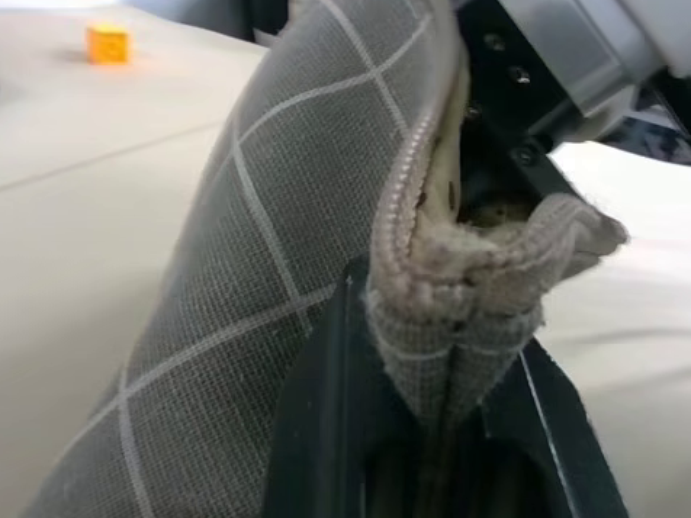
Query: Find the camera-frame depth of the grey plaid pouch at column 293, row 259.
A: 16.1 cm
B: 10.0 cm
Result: B
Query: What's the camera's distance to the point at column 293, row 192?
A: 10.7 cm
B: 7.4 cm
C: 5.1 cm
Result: A
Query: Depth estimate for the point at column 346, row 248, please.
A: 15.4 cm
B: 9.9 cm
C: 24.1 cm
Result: B
